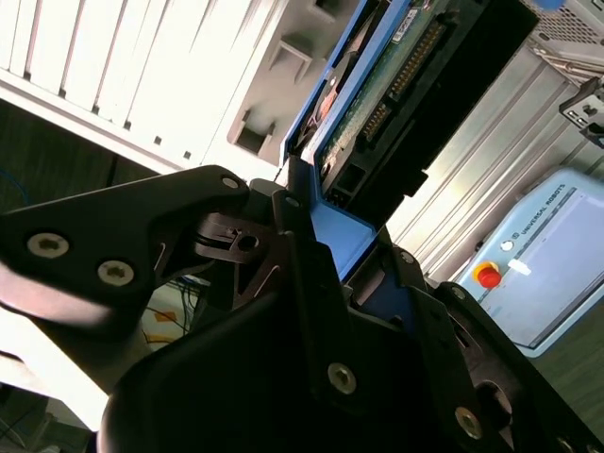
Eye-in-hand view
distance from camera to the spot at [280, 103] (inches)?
17.3 inches
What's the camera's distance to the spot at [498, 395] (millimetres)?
100 millimetres
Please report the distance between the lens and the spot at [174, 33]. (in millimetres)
410 millimetres
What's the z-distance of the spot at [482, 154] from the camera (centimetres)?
48.2 centimetres
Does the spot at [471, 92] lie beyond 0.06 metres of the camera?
yep
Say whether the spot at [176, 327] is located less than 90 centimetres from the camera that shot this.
nope
